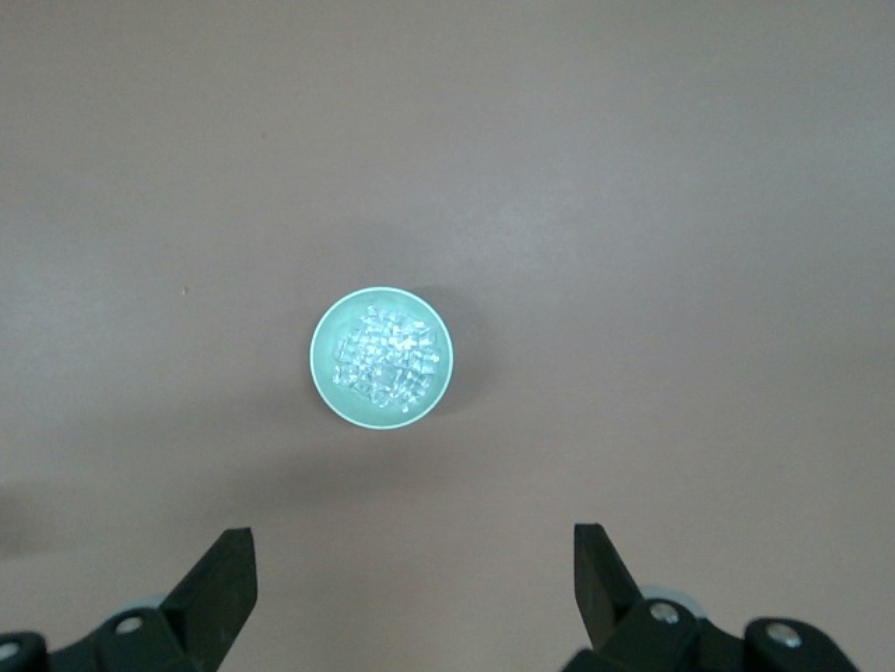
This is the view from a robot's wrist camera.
To center the pale green bowl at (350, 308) on the gripper's axis, what sideways and vertical motion is required? [cm] Digits only. Positive means right and up.
(-8.3, +4.6)
How far ahead along the tool axis is the pale green bowl from the TCP? [cm] Digits only.
36.8
